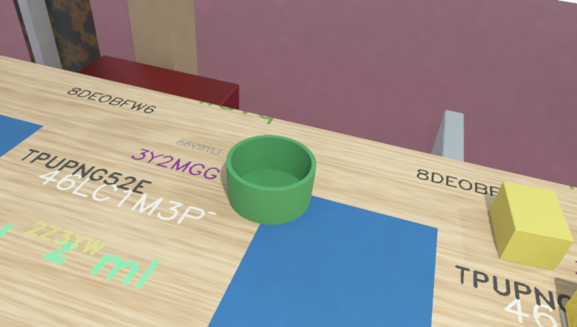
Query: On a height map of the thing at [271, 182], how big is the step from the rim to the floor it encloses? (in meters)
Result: 0.032 m
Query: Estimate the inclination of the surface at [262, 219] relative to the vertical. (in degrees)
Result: 3°
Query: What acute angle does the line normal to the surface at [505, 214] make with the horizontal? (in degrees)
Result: 0°
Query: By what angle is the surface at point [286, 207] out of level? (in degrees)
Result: 88°
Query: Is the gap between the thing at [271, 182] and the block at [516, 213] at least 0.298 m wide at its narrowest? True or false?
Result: false
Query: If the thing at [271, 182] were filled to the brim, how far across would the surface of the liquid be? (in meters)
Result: 0.060 m
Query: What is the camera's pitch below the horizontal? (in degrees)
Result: 38°
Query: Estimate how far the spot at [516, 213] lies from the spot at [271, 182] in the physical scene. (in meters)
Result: 0.180 m
